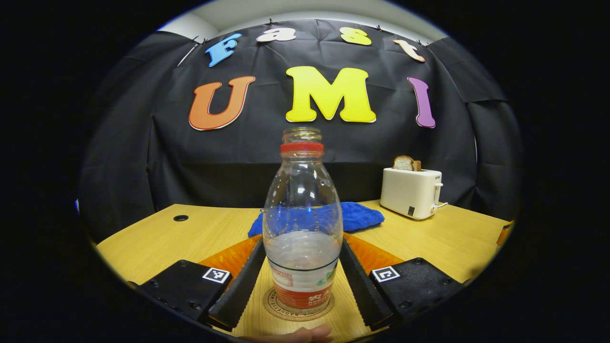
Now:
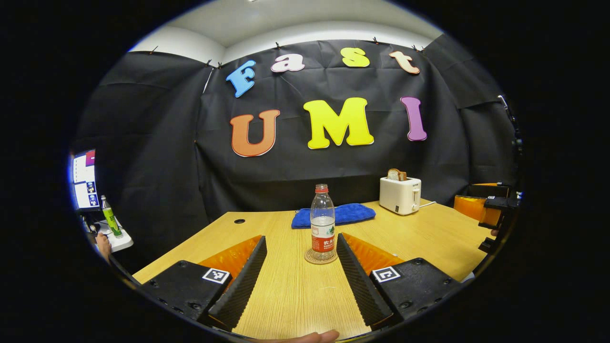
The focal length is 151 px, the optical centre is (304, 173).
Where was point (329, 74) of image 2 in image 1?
[324, 45]
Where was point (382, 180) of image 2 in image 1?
[387, 171]
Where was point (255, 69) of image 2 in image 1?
[239, 41]
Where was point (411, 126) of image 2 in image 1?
[420, 109]
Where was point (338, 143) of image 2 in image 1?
[329, 116]
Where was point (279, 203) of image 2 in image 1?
[241, 197]
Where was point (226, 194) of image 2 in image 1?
[176, 180]
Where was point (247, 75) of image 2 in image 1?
[228, 46]
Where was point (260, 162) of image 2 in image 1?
[219, 137]
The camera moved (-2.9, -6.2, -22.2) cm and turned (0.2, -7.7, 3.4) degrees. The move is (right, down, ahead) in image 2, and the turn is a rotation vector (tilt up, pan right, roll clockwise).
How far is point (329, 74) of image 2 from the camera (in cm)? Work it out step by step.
In image 1: (324, 45)
Lens distortion: too large to triangulate
Depth ≈ 66.7 cm
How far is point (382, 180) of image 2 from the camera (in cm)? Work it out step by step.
In image 1: (387, 171)
Lens distortion: too large to triangulate
Depth ≈ 62.7 cm
